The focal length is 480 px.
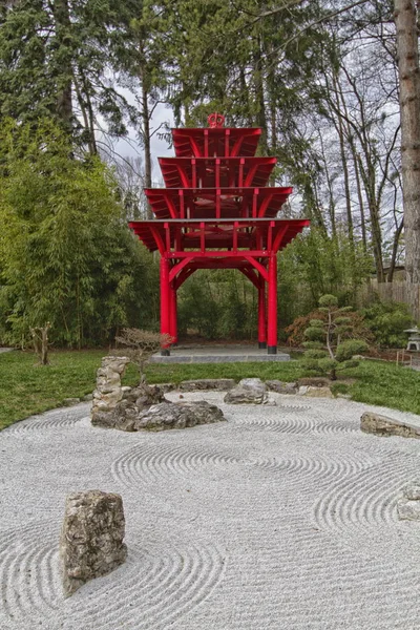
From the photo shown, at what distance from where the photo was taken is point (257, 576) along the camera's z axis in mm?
1813

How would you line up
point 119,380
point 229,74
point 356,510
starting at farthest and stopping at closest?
point 229,74 → point 119,380 → point 356,510

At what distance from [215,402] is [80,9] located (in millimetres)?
12022

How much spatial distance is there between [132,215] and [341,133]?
7415mm

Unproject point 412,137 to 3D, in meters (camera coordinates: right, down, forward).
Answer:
(3.71, -3.27, 8.81)

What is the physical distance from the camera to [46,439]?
3820 millimetres

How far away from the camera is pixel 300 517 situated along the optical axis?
7.72 feet

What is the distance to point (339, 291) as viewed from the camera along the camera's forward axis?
971cm

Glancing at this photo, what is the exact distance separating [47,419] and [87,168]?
343 inches

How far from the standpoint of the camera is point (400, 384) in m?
5.61

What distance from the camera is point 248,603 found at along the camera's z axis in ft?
5.42

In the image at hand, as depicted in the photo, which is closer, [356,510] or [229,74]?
[356,510]

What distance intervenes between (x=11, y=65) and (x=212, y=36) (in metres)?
6.20

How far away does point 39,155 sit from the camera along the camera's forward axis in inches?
389

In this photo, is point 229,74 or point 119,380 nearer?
point 119,380

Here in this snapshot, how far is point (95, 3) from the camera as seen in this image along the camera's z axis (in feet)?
40.2

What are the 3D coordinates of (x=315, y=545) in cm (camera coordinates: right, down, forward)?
(45, 99, 205)

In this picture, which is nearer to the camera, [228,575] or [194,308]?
[228,575]

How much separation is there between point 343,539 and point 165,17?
11.0m

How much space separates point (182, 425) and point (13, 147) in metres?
8.65

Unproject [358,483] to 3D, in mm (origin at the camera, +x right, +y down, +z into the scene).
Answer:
(866, 983, 2801)

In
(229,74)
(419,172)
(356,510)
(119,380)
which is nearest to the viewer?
(356,510)

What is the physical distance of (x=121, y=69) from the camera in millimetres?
13062
